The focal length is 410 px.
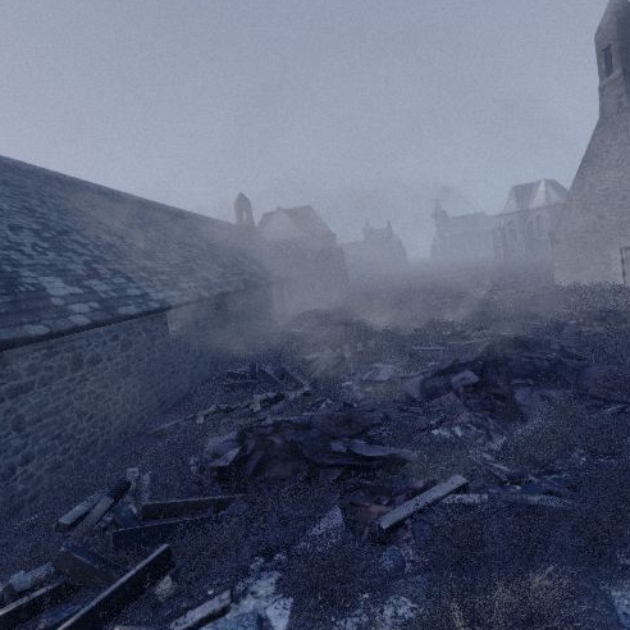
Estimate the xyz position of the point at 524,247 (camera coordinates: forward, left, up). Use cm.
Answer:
(6727, -3437, 1122)

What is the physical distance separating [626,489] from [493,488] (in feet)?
4.56

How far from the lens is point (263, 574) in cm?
458

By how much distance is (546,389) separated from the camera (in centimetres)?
757

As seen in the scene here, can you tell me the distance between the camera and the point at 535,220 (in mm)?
66464

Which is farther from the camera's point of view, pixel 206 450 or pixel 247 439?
pixel 206 450

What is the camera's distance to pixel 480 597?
335 cm

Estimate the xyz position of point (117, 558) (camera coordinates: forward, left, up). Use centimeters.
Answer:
(473, 221, -271)

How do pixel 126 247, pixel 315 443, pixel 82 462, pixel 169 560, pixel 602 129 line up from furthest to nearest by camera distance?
pixel 602 129 > pixel 126 247 > pixel 82 462 > pixel 315 443 > pixel 169 560

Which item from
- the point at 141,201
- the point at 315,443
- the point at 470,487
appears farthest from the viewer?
the point at 141,201

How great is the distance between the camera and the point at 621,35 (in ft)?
56.4

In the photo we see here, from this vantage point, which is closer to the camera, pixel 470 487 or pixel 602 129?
pixel 470 487

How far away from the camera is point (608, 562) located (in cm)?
403

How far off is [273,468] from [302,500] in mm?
920

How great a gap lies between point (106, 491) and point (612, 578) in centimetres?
655

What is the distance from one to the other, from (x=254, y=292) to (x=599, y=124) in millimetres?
18934

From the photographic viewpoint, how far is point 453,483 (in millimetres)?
5489

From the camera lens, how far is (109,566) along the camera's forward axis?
4.44 metres

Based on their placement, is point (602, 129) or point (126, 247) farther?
point (602, 129)

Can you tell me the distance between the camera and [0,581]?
15.4 feet

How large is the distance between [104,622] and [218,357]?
476 inches

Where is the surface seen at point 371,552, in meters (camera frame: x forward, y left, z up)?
(4.23, -0.56, -2.34)

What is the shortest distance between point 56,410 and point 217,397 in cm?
395
